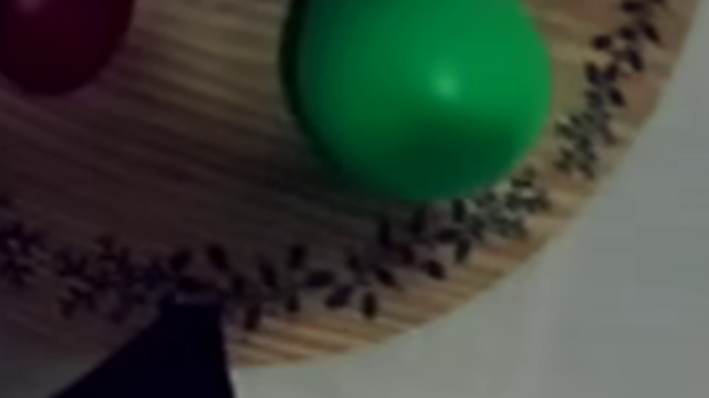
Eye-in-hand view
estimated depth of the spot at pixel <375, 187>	256 mm
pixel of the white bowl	not in the image
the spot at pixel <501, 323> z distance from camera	320 mm
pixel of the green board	no green board visible
